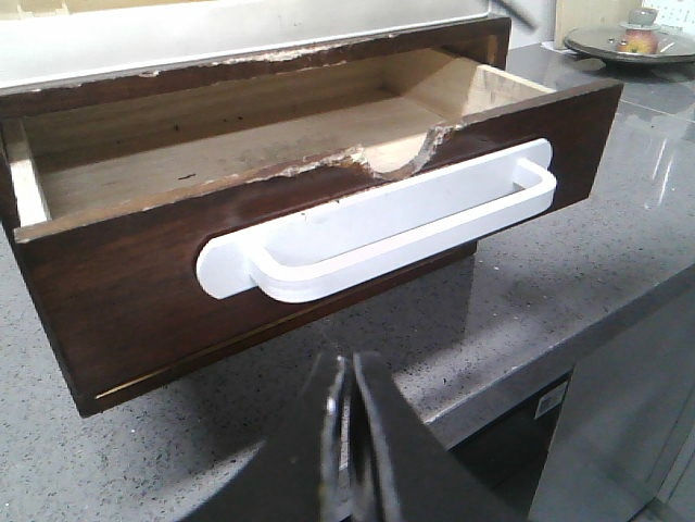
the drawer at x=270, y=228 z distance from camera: 22.7 centimetres
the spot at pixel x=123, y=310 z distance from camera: 21.4 centimetres
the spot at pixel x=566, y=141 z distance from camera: 31.9 centimetres
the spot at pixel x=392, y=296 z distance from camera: 45.8 centimetres
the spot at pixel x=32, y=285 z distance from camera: 19.0 centimetres
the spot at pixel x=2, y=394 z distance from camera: 37.8 centimetres
